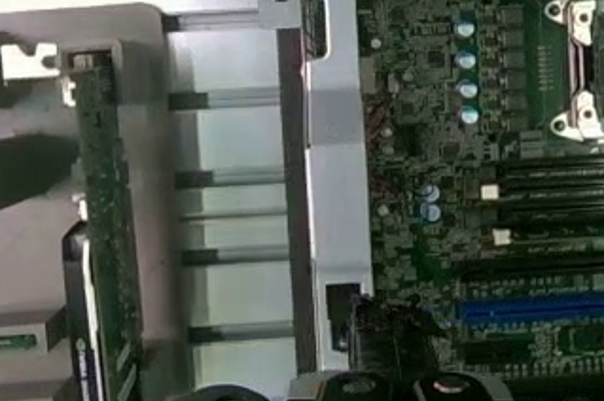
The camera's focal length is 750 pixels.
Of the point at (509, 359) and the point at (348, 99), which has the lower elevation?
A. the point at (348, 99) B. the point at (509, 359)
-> B
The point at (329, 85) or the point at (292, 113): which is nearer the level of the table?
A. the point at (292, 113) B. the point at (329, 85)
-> A
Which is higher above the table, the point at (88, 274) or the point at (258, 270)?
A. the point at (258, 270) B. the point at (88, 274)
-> B
